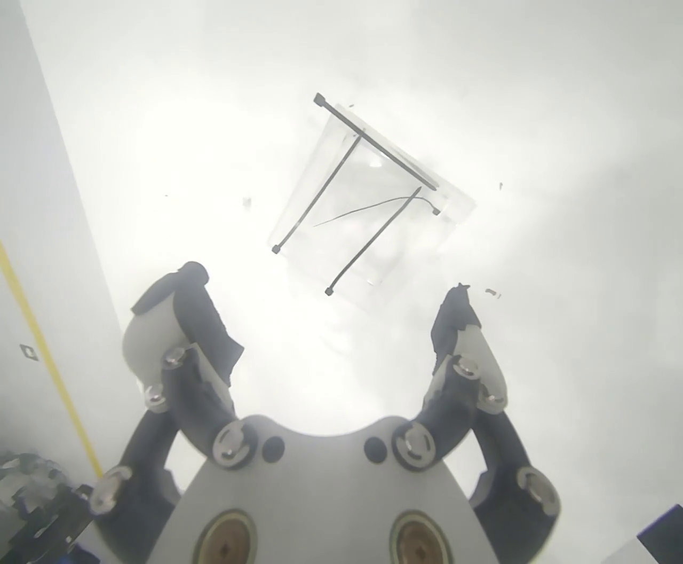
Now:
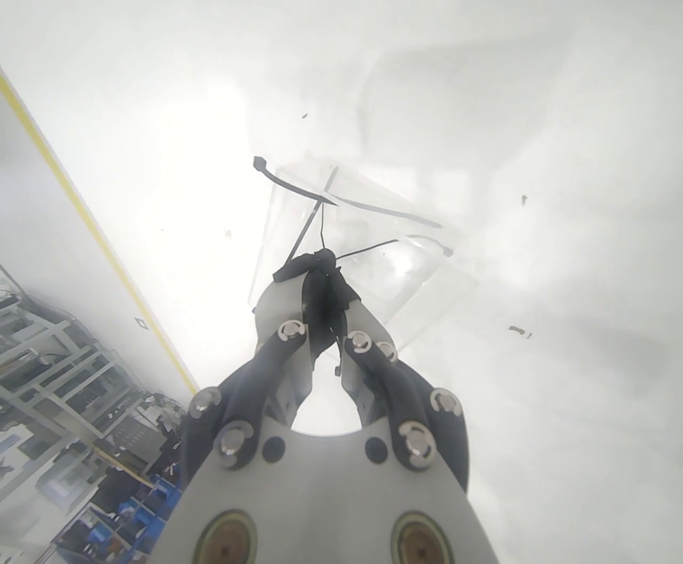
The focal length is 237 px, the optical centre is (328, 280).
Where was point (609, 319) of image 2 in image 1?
[551, 277]
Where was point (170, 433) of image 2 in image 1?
[33, 514]
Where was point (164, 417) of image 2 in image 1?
[28, 490]
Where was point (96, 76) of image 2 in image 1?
[146, 35]
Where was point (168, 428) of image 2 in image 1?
[31, 507]
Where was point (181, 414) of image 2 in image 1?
[59, 480]
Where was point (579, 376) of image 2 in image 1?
[532, 329]
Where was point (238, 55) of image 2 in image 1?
[303, 48]
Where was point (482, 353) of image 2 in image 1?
hidden
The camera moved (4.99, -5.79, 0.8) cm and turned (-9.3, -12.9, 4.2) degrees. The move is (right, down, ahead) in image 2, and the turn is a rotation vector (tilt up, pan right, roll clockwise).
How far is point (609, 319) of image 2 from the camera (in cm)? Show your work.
Match in image 1: (551, 277)
Lens distortion: small
Corrected for the turn = (551, 277) rotated by (9.3, 12.9, -4.2) degrees = (687, 206)
Shift in y = 206 - 319 = -113 px
Pixels from centre = 206 - 280 = -74 px
Depth = (focal length × move down - pixels from centre × move ahead) / shift = (237 × (-5.79) - (-74) × 0.8) / (-113) = (-1372.23 - (-59.2)) / (-113) = -1313.03 / (-113) = 11.6 cm
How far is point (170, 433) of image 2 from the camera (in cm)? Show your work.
Match in image 1: (33, 514)
Lens distortion: small
Corrected for the turn = (33, 514) rotated by (9.3, 12.9, -4.2) degrees = (174, 428)
Shift in y = 428 - 433 = -5 px, too small to triangulate
Depth ≈ 343.3 cm
